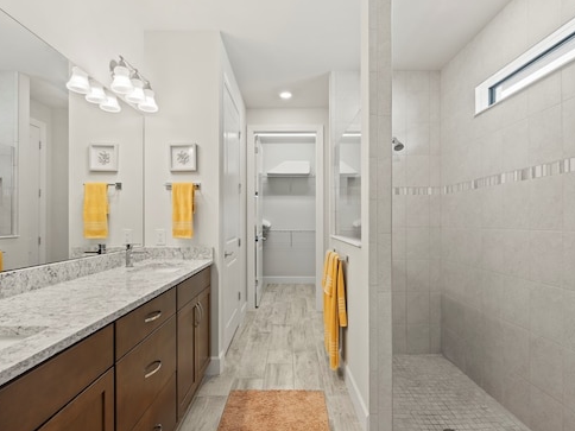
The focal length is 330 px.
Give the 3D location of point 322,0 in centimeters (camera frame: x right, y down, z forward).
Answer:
(23, -144, 220)

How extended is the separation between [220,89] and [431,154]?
1.91m

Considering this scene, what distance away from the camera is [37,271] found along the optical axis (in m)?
1.49

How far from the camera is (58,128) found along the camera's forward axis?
168cm

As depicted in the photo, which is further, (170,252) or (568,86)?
(170,252)

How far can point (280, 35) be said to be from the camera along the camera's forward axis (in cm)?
259

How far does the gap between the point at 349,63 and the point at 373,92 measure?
1.56 m

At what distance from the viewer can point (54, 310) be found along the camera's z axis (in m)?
1.10

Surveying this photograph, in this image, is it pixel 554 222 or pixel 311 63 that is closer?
pixel 554 222

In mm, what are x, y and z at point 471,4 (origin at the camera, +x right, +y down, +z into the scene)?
(1213, -1397, 2176)

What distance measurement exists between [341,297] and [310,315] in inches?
71.8

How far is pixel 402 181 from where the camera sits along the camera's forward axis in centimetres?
293

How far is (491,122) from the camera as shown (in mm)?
2268

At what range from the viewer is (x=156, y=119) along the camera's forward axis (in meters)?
2.51

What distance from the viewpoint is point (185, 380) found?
1.80 m

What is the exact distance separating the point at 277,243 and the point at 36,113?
4.73 metres

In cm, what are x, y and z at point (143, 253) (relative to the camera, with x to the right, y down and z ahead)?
(-108, 28, 242)

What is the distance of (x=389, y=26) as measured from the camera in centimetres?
174

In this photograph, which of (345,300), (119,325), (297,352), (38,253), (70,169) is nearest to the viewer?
(119,325)

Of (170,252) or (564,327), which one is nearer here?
(564,327)

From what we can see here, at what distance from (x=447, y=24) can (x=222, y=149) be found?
189cm

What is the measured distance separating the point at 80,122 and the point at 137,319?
130 cm

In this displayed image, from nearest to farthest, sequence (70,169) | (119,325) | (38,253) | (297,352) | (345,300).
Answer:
(119,325), (38,253), (70,169), (345,300), (297,352)
